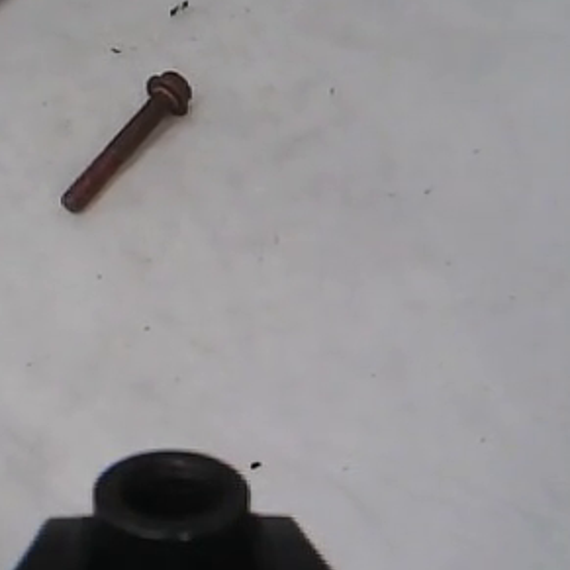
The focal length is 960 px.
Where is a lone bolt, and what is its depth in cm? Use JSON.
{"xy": [128, 142], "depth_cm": 39.4}
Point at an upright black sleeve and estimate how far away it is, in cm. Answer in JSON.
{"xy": [169, 496], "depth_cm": 11.7}
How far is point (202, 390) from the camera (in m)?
0.355
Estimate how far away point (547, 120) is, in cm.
42.7
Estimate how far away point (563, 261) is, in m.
0.393
